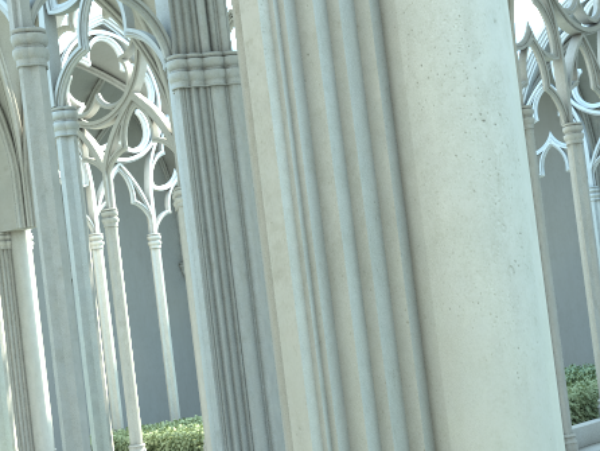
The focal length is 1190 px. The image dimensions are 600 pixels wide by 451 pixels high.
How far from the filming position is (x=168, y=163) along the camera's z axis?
26654 mm

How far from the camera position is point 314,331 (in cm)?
229

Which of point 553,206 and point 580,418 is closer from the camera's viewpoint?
point 580,418

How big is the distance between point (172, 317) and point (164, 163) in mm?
3405

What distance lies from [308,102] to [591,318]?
12.1 metres

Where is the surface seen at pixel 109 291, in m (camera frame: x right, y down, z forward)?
(-3.94, 1.38, 24.92)

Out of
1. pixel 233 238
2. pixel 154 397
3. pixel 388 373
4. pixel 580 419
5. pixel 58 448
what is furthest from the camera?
pixel 154 397

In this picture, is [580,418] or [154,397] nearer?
[580,418]

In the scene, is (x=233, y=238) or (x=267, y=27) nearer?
(x=267, y=27)

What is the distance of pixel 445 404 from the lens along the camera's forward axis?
2.31 m

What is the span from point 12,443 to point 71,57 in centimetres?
347

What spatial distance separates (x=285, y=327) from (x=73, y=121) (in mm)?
8159

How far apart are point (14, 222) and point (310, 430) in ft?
52.1

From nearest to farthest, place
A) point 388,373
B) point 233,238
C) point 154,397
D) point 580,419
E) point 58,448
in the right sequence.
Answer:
1. point 388,373
2. point 233,238
3. point 580,419
4. point 58,448
5. point 154,397

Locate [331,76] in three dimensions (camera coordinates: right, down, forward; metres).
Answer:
(0.06, -0.29, 2.37)

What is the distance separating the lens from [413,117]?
2361mm

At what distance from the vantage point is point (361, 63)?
2.40 meters

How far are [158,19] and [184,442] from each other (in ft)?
27.9

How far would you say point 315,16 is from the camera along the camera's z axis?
2358mm

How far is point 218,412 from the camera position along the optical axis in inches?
342

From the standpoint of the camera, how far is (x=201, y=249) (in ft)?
28.9

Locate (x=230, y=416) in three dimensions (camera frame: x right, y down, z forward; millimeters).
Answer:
(-507, 1401, 8701)

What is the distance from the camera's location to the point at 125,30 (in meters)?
9.64
